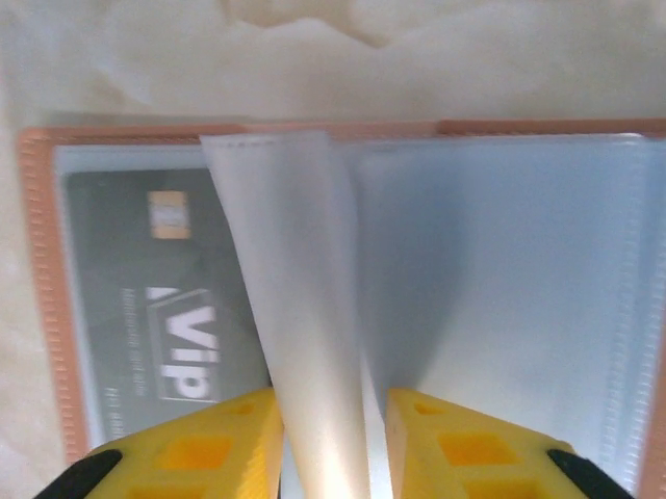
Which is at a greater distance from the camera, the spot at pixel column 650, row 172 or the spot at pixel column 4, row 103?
spot at pixel column 4, row 103
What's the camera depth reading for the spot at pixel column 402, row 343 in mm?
95
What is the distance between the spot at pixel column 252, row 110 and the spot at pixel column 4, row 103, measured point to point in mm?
70
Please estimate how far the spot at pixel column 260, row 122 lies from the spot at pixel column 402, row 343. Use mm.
62
